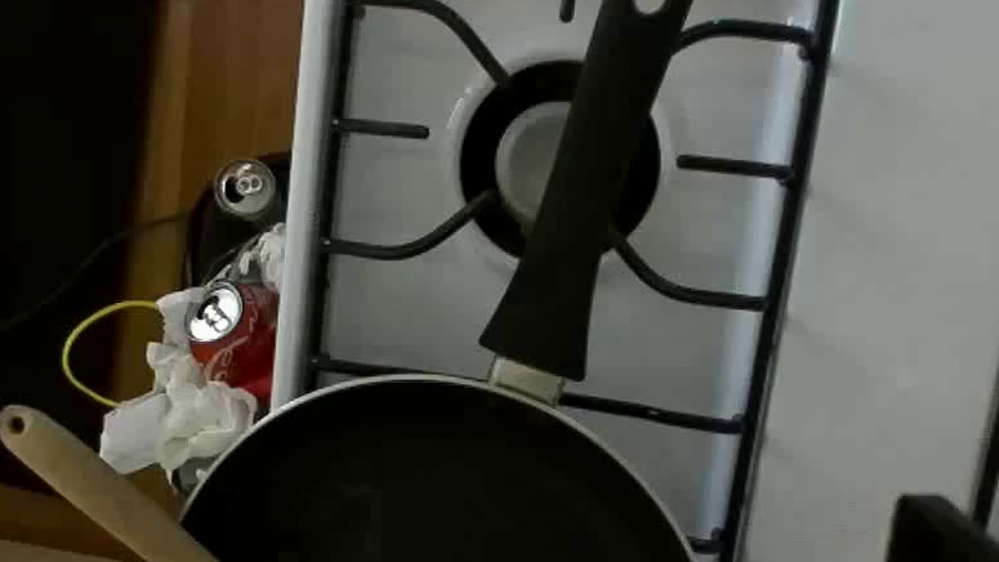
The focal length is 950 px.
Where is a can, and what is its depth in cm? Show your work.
Location: (233, 312)
Endpoints: (224, 382), (236, 281)
Size in the image = sqrt((236 - 224)^2 + (382 - 281)^2) = 102 px
Real size ≈ 8.0 cm
Distance = focal length * real size / size in the image = 950 * 8.0 / 102 = 74.5 cm
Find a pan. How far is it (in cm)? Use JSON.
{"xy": [418, 490], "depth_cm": 46.1}
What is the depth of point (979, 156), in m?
0.425
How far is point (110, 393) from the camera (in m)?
1.536
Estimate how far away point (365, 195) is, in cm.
49.3
